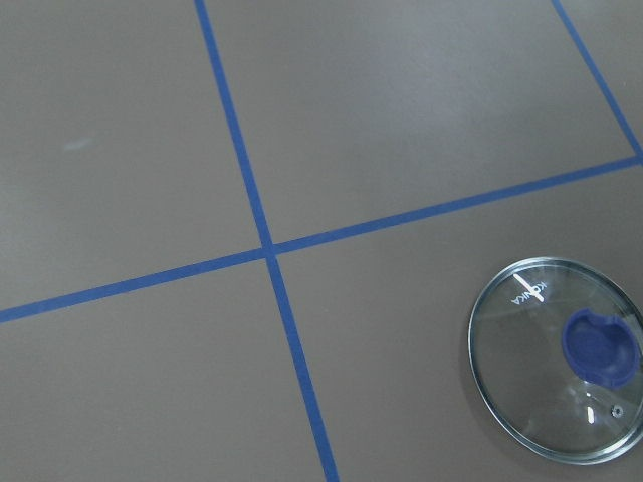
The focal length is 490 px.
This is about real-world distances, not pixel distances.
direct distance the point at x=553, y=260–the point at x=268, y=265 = 250 mm
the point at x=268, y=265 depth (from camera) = 409 mm
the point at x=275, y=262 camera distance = 410 mm
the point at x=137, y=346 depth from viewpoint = 372 mm
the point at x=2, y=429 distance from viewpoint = 340 mm
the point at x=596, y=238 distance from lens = 451 mm
